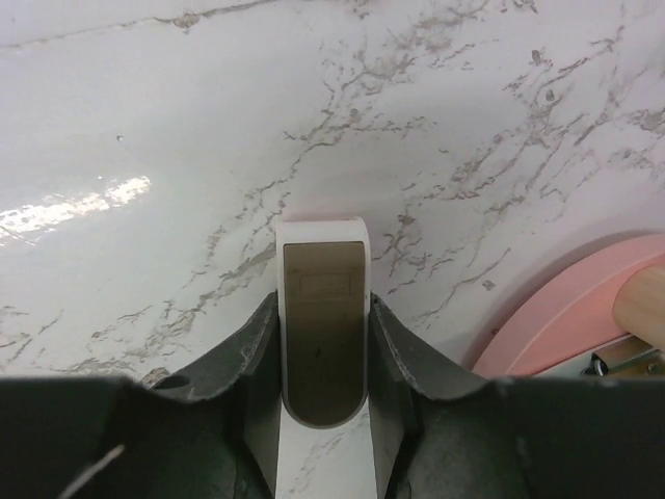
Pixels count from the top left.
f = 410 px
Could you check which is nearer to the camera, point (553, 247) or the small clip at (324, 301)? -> the small clip at (324, 301)
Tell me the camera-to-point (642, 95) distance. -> 166 millimeters
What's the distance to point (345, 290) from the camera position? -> 123 millimeters
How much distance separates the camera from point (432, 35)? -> 133 millimeters
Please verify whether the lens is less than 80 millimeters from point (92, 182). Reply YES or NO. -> NO
